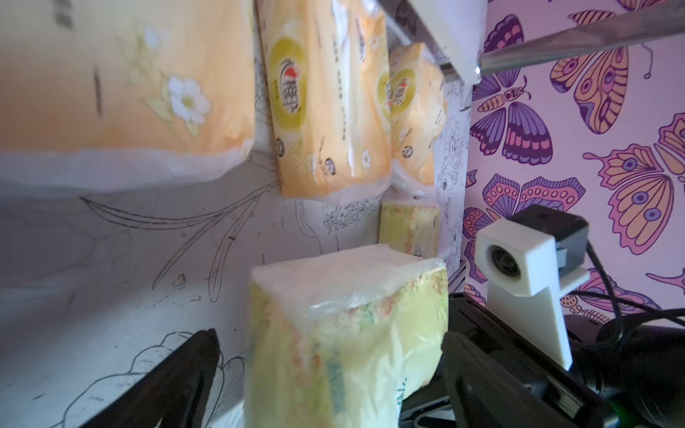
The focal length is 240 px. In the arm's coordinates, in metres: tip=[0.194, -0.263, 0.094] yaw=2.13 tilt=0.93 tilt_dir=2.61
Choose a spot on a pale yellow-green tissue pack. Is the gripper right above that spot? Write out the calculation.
Pale yellow-green tissue pack: at (410, 216)
Going straight down, the gripper lands at: (229, 289)
Gap right in the picture ≈ 0.176 m
Gap up in the picture ≈ 0.029 m
Picture right, in the arm's axes = (cos(yaw), sin(yaw)) = (cos(2.13), sin(2.13)) = (-0.531, 0.848)
Picture up, in the arm's axes = (-sin(yaw), cos(yaw)) = (-0.848, -0.531)
Move = gap right × picture right + gap up × picture up = 0.176 × (-0.531, 0.848) + 0.029 × (-0.848, -0.531) = (-0.118, 0.134) m
New position = tip + move = (0.194, -0.263) + (-0.118, 0.134) = (0.076, -0.129) m
Distance to move = √((-0.118)² + 0.134²) = 0.179 m
Lined up (within 0.02 m)? 0.179 ≥ 0.02, so no
